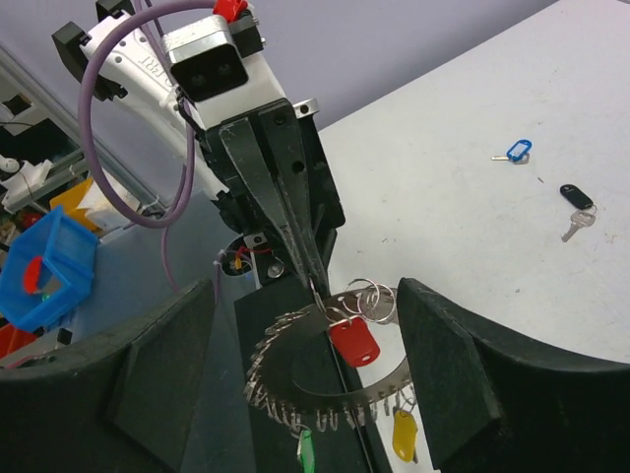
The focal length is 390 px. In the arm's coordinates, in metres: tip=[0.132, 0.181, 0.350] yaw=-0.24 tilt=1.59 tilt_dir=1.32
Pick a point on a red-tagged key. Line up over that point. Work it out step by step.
Red-tagged key: at (352, 340)
Where the gripper would land: (447, 464)
Error right in the picture ≈ -0.011 m
Error up in the picture ≈ 0.021 m
Picture right, in the arm's axes = (cos(yaw), sin(yaw)) = (cos(-0.24), sin(-0.24)) = (0.971, -0.238)
Picture up, in the arm's axes = (-sin(yaw), cos(yaw)) = (0.238, 0.971)
Move = error right × picture right + error up × picture up = -0.011 × (0.971, -0.238) + 0.021 × (0.238, 0.971) = (-0.006, 0.023) m
Goal = tip + move = (0.132, 0.181) + (-0.006, 0.023) = (0.126, 0.204) m
Distance to move = √((-0.006)² + 0.023²) = 0.024 m
Lined up to begin with (within 0.02 m)? 0.024 ≥ 0.02, so no
